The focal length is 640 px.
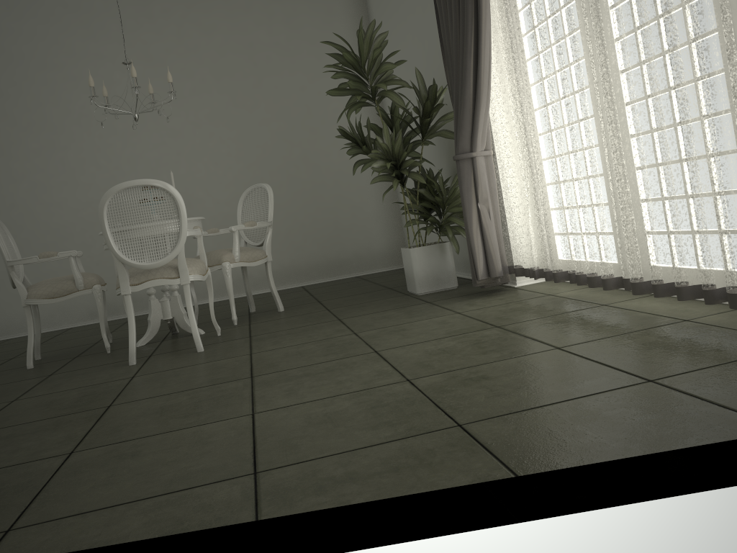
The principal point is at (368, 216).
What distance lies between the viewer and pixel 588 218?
10.5 feet

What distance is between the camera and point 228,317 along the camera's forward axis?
17.4 ft

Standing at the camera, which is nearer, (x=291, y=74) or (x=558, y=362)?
(x=558, y=362)

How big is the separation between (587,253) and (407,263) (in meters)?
1.86

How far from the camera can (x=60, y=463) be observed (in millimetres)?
2071

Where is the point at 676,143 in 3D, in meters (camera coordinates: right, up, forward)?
(1.23, 0.29, 2.54)

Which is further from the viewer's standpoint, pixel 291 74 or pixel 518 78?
pixel 291 74

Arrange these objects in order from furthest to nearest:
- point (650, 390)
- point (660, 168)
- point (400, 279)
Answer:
point (400, 279), point (660, 168), point (650, 390)

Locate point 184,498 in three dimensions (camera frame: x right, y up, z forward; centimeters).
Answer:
(-47, -72, 161)

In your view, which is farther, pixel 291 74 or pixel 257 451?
pixel 291 74

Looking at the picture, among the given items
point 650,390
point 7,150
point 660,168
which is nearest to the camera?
point 650,390

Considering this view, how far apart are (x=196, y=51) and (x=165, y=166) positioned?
4.31 feet

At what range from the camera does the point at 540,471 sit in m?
1.44

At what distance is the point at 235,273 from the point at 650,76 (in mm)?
5252

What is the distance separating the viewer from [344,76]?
4.61 m

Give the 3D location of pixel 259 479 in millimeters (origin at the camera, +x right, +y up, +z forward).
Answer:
(-284, -686, 1655)

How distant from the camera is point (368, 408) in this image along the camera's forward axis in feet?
6.96

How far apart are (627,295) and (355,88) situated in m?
2.31

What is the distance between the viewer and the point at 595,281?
321cm

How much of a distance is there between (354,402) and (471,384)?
412 mm

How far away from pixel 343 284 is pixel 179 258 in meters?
2.84

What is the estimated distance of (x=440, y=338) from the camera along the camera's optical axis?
10.0 ft

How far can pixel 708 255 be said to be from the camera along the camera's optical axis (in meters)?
2.39
